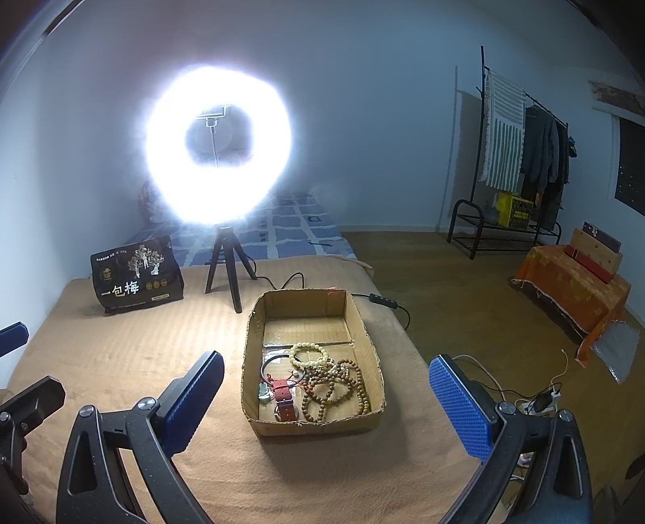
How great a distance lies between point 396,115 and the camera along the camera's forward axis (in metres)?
1.504

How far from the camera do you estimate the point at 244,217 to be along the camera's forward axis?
112.1cm

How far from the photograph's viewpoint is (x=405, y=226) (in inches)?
79.21

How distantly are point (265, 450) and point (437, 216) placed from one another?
2.204 m

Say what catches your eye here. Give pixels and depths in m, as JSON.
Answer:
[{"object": "cardboard box", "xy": [373, 355], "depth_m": 0.335}, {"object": "tan blanket", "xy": [121, 355], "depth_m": 0.349}]

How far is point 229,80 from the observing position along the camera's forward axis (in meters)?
0.312

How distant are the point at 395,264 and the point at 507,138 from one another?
1387 millimetres

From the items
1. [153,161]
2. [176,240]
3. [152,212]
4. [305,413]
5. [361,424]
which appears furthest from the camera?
[152,212]

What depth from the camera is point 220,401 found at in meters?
0.311

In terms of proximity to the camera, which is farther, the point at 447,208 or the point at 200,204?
the point at 447,208

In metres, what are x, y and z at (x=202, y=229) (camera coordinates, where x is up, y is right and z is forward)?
(0.218, -0.533, 0.973)

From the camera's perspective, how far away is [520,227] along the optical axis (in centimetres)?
163.0

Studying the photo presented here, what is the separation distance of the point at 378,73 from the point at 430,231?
142.3cm

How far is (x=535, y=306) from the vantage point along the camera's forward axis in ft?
3.553

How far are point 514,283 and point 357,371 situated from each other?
148.0 centimetres

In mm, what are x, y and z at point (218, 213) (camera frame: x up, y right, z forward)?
(133, -211, 449)

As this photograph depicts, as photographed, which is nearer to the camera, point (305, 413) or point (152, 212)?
point (305, 413)

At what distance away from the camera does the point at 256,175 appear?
412 millimetres
